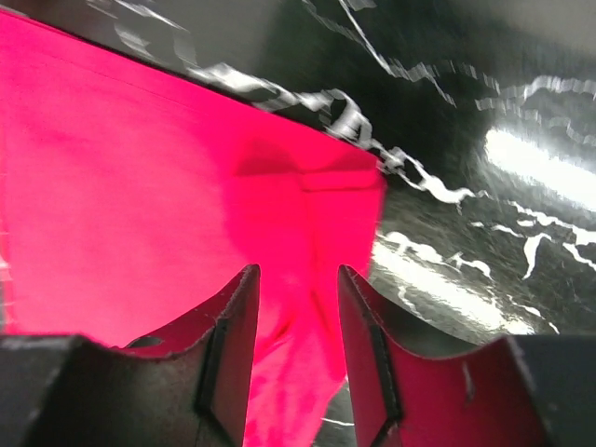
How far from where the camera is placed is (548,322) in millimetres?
176

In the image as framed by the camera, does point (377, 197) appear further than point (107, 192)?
No

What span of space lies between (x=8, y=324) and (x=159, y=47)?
36.2cm

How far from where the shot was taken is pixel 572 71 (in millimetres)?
139

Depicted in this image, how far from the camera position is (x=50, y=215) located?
0.290 meters

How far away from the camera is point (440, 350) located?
2.67 inches

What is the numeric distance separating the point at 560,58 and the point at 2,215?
410 millimetres

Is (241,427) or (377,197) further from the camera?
(377,197)

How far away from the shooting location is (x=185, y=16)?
7.49 inches

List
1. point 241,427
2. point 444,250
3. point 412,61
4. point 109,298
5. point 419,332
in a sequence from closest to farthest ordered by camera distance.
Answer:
point 419,332 < point 241,427 < point 412,61 < point 444,250 < point 109,298

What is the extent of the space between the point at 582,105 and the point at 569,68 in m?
0.015

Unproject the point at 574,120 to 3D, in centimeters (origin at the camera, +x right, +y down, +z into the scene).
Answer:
(10.9, -4.3, 14.4)

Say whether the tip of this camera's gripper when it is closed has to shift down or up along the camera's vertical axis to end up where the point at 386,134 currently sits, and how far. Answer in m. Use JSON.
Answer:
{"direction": "up", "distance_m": 0.064}

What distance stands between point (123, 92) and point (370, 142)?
0.505ft

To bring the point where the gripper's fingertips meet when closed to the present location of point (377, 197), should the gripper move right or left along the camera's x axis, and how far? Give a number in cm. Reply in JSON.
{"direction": "right", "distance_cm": 4.0}

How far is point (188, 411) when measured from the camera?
0.060 m

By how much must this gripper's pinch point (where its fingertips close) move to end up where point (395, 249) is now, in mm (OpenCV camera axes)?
(51, -8, 43)

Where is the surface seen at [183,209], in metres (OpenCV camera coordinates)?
(-0.076, -0.012, 0.236)

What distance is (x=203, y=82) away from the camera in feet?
0.656

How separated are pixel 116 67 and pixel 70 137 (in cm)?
7.0

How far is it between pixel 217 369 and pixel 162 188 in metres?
0.183

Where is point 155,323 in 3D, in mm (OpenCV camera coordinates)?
(-117, 77, 289)

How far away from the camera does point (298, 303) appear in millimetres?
217

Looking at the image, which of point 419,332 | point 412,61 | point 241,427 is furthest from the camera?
point 412,61

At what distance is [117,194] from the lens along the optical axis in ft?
0.831

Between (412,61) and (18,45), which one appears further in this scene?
(18,45)

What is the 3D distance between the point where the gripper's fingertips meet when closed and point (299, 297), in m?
0.070
